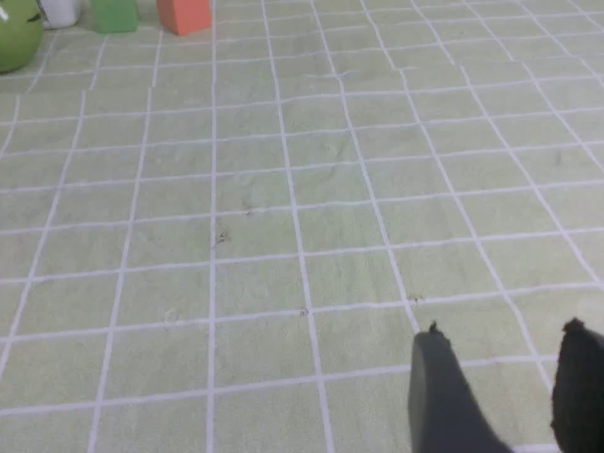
From the lens, the spot at [457, 242] is about 11.5 inches away.
Measured from the camera, the spot at [469, 328] is 10.0 inches away.
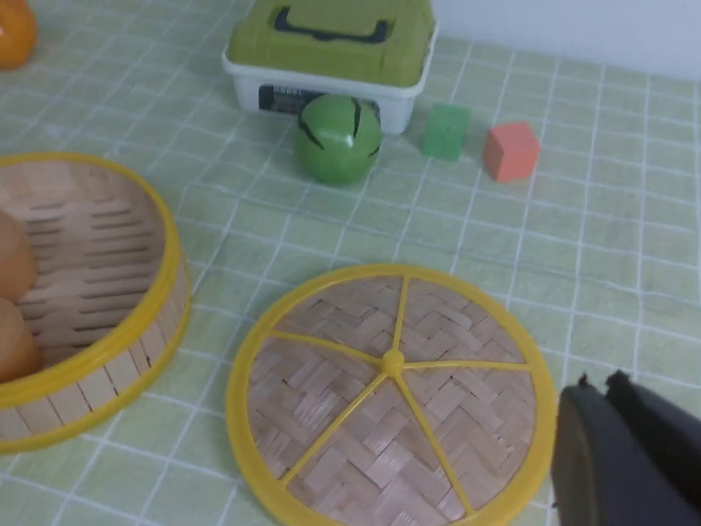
From the lens, the spot at [78, 96] is about 25.0 inches away.
Measured from the camera, the spot at [623, 40] is 26.2 inches away.
